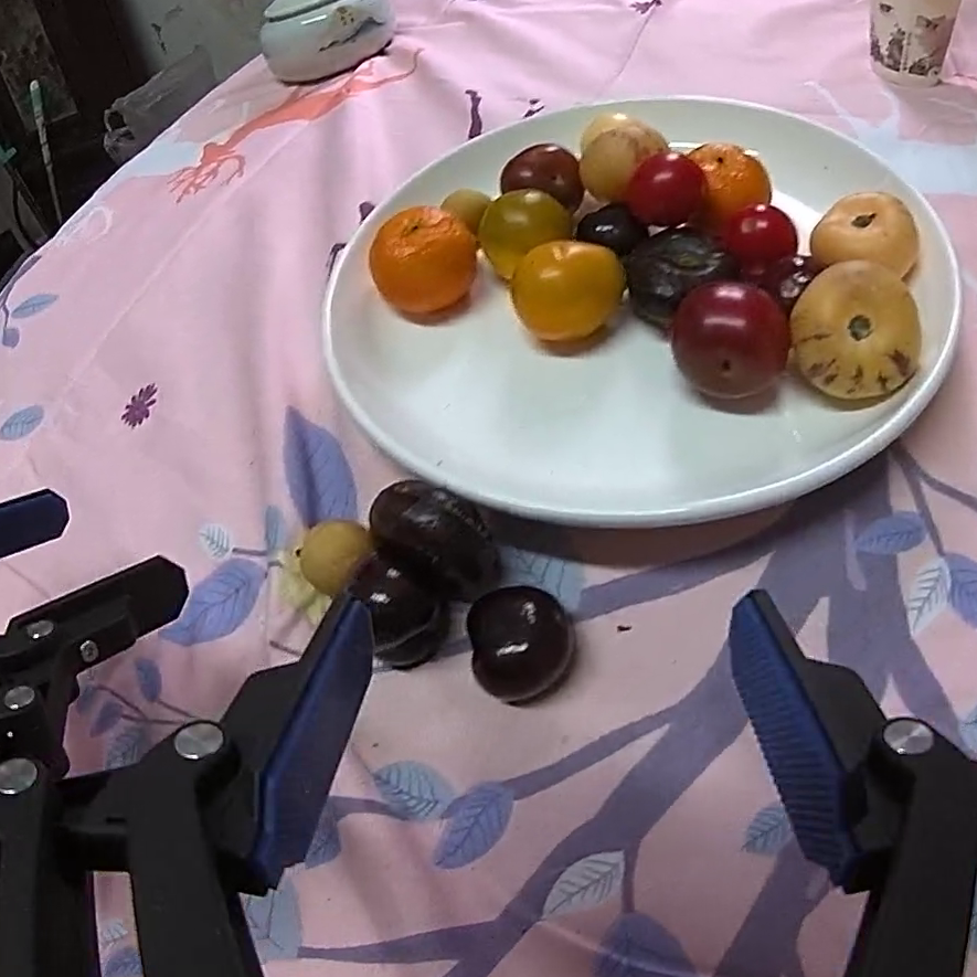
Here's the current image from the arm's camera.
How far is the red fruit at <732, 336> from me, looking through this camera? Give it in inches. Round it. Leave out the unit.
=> 8
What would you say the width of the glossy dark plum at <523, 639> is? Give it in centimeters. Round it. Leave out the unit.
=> 3
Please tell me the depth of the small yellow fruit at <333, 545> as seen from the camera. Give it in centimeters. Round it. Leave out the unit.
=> 21
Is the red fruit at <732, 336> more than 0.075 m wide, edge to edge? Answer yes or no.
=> No
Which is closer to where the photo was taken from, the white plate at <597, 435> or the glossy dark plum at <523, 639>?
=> glossy dark plum
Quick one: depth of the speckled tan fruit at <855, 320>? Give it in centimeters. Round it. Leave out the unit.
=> 20
